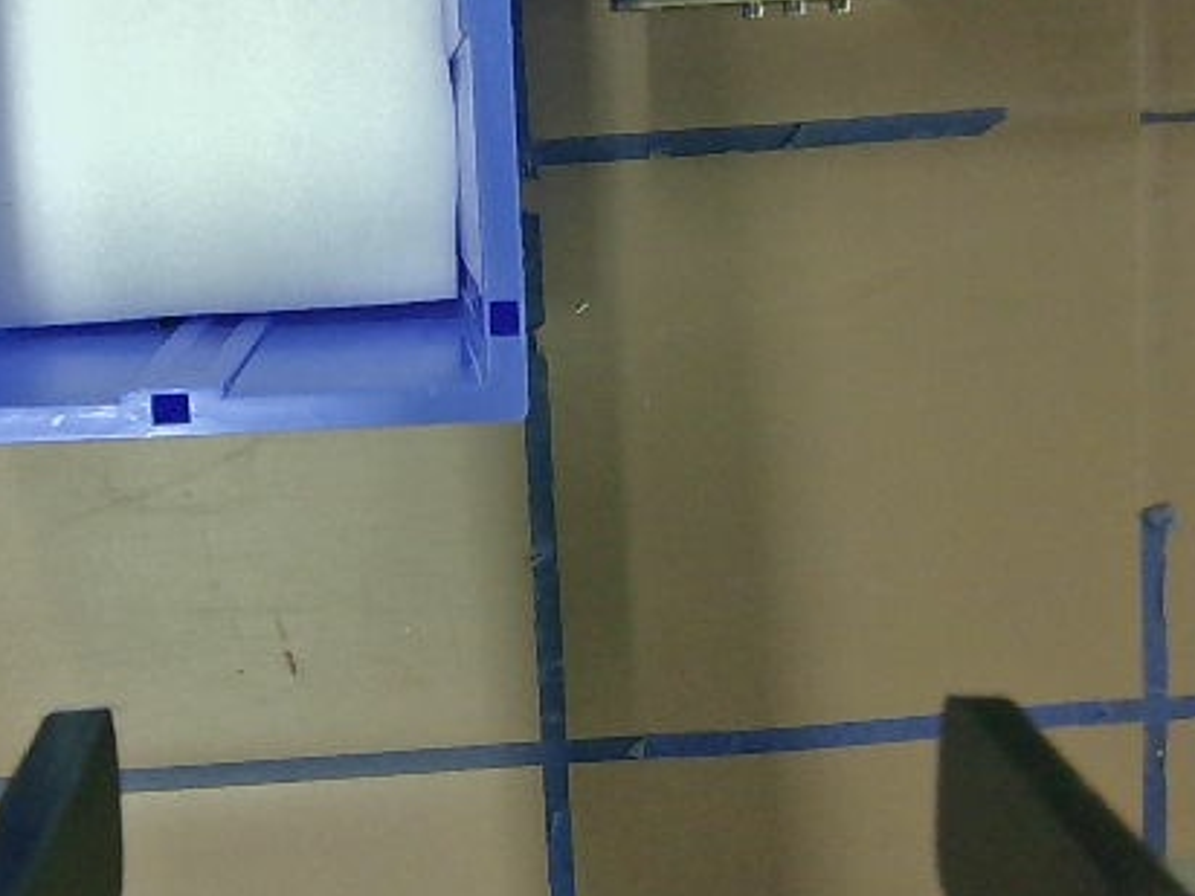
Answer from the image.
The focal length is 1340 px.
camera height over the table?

It's 0.515 m up.

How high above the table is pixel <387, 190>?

It's 0.035 m up.

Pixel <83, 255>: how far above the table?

It's 0.038 m up.

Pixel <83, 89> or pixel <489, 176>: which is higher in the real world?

Pixel <489, 176> is higher.

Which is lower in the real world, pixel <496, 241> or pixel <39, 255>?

Pixel <39, 255> is lower.

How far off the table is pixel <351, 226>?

It's 0.036 m up.

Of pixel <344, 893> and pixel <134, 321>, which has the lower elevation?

It's pixel <344, 893>.

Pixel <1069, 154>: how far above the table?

It's 0.000 m up.

